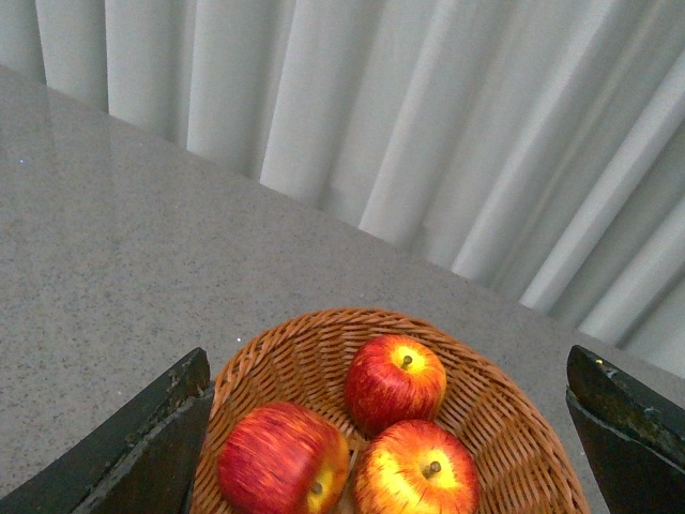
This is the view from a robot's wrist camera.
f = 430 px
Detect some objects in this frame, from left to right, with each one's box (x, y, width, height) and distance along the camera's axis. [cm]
white curtain: [0, 0, 685, 376], 48.3 cm
brown wicker basket: [192, 308, 398, 206], 29.5 cm
red apple: [217, 402, 132, 112], 22.7 cm
red apple: [345, 334, 101, 102], 28.8 cm
red apple: [353, 420, 127, 94], 24.0 cm

